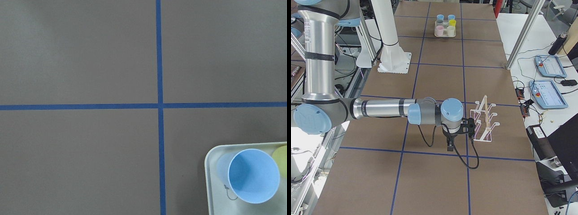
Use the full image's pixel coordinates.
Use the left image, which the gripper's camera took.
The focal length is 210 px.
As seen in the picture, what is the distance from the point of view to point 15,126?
1.306 ft

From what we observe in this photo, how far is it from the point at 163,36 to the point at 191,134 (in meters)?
0.207

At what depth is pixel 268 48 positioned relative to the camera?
1.392 ft

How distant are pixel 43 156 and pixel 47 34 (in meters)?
0.246

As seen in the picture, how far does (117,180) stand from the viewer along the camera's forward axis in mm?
382

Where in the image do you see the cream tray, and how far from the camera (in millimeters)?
(210, 179), 380 millimeters

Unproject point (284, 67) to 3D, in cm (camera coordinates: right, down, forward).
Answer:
(28.3, -8.2, 41.7)

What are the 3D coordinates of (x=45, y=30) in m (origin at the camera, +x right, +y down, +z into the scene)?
(-0.202, -0.162, 0.430)

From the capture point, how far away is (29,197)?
377 millimetres

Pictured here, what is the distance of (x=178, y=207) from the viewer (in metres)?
0.375

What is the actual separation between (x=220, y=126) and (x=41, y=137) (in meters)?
0.340

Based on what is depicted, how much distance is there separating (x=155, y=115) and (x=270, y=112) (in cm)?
22.2

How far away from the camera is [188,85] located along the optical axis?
1.350 feet

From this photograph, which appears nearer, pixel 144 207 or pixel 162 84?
pixel 144 207

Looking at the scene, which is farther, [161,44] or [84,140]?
[161,44]

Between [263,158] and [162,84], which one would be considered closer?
[263,158]

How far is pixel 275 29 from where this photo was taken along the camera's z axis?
431 mm

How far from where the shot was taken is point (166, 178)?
15.06 inches
